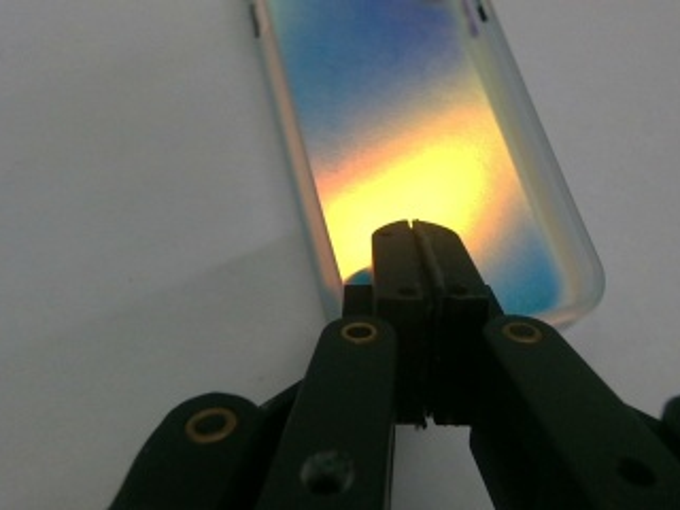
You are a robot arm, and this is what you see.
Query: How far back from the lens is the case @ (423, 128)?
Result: 13.2 centimetres
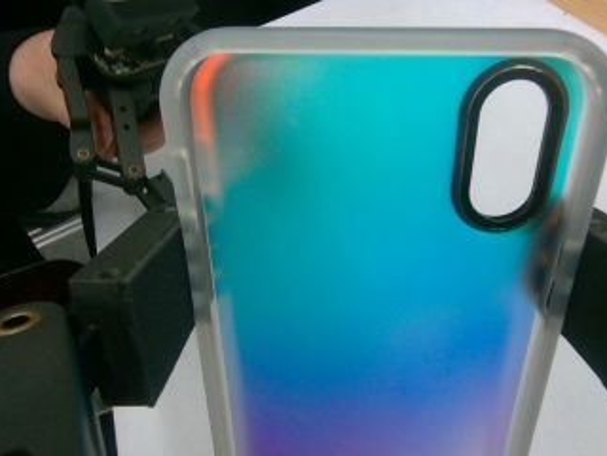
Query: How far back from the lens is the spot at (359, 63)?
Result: 6.6 centimetres
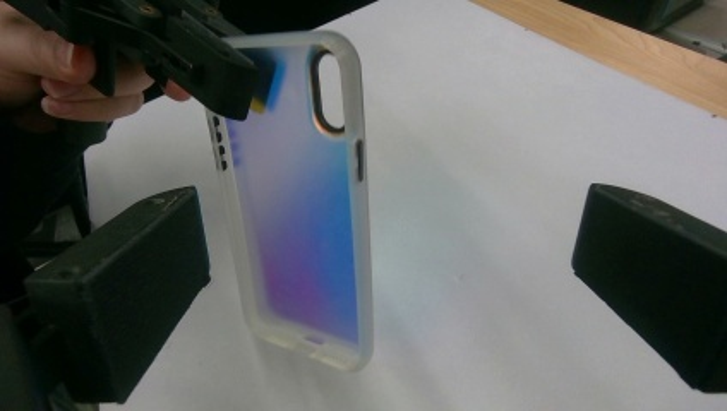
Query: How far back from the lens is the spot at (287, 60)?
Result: 14.0 centimetres
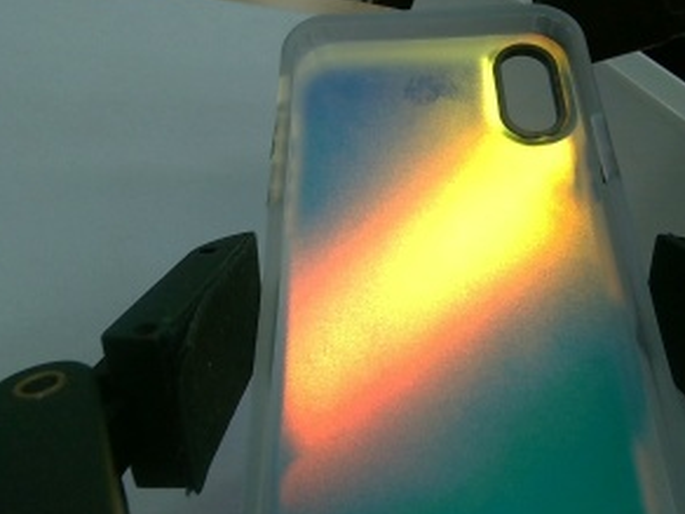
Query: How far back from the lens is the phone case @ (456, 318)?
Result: 8.1 centimetres
